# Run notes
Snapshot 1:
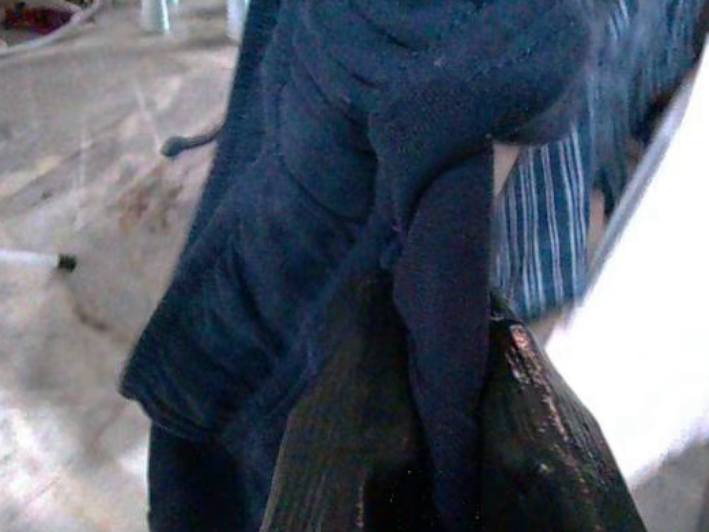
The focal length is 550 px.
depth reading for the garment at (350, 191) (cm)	10
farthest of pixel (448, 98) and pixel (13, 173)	pixel (13, 173)
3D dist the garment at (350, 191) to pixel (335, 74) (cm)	2
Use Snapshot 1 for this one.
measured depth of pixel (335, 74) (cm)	9
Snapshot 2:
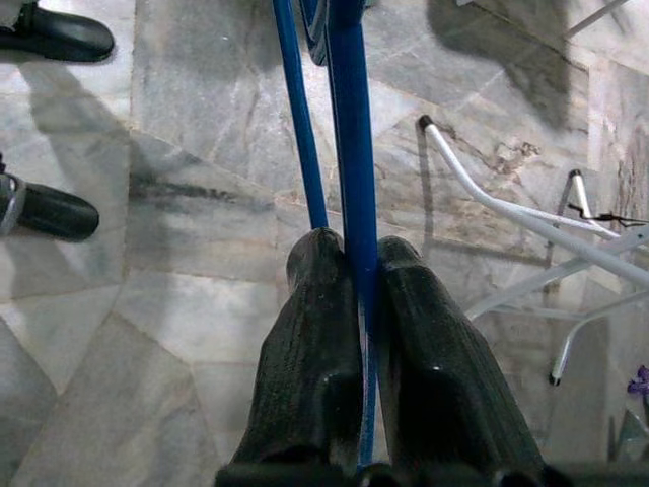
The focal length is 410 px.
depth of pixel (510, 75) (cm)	106
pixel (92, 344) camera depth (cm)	66
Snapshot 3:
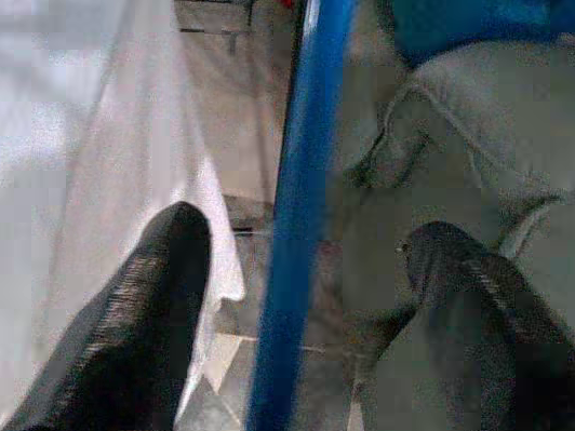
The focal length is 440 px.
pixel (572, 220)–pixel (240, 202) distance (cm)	65
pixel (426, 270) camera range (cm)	9
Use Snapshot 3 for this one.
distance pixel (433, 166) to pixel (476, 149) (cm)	9
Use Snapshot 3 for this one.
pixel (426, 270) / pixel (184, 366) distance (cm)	5
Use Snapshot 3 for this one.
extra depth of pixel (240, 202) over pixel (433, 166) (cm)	39
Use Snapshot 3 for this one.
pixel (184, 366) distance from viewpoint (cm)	8
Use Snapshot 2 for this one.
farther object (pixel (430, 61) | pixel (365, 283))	pixel (430, 61)
